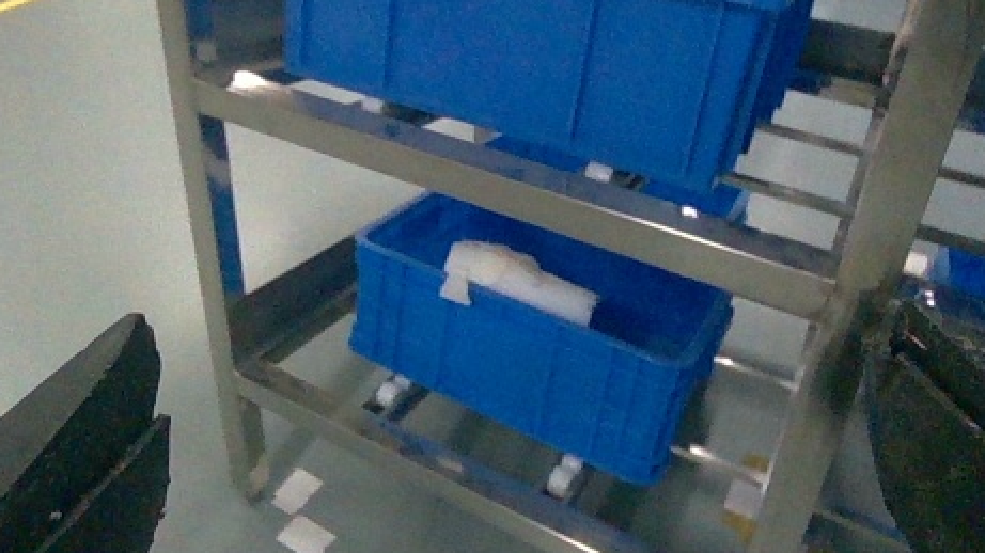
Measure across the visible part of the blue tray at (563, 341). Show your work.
Real span ≈ 41.4 cm
Endpoints: (357, 261), (692, 392)
Span in pixels = √((692 - 357)² + (392 - 261)²) = 360 px
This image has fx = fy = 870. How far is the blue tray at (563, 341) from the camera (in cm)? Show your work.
Distance = focal length · real span / span in pixels = 870 · 41.4 / 360 = 100.0 cm
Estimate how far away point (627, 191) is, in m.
0.707
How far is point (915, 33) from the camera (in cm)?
50.8
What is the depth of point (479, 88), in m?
0.773
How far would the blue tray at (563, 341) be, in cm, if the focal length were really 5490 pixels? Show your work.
Distance = focal length · real span / span in pixels = 5490 · 41.4 / 360 = 631.4 cm
